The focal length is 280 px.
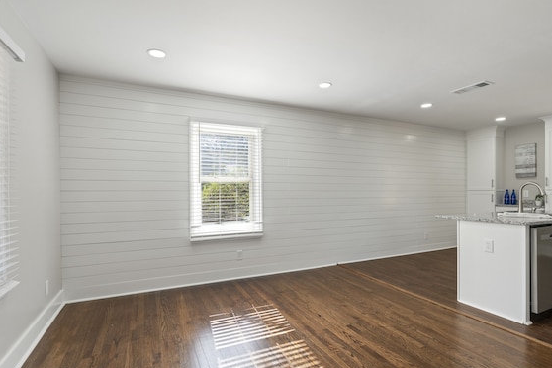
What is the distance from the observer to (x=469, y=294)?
3.08 meters

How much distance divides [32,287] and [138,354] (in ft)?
3.70

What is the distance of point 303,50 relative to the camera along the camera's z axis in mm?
2840

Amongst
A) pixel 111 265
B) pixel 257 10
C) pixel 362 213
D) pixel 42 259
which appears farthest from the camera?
pixel 362 213

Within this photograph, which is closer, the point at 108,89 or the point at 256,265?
the point at 108,89

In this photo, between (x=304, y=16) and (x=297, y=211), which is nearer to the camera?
(x=304, y=16)

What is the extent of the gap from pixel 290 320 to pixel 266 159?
240 centimetres

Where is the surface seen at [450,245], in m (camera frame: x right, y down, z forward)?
(3.93, 1.40, 6.20)

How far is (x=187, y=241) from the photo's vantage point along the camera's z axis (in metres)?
3.89

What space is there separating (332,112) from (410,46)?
7.52ft

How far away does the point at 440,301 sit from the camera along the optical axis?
10.5ft

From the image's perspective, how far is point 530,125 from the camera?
568cm

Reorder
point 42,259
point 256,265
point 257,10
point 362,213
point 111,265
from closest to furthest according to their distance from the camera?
point 257,10
point 42,259
point 111,265
point 256,265
point 362,213

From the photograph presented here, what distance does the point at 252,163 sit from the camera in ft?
14.3

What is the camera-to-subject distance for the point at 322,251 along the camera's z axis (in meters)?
4.80

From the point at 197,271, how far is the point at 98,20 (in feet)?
9.89

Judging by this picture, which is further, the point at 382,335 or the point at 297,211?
the point at 297,211

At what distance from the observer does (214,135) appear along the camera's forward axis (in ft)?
13.6

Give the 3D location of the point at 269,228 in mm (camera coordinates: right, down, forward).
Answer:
(-97, 696, 4390)

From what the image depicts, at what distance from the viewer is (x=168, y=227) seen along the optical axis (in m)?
3.80

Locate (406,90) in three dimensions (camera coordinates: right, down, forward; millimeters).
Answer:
(1805, -1289, 3912)

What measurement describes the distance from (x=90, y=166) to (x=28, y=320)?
5.77 ft

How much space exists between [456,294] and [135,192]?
4.24 metres
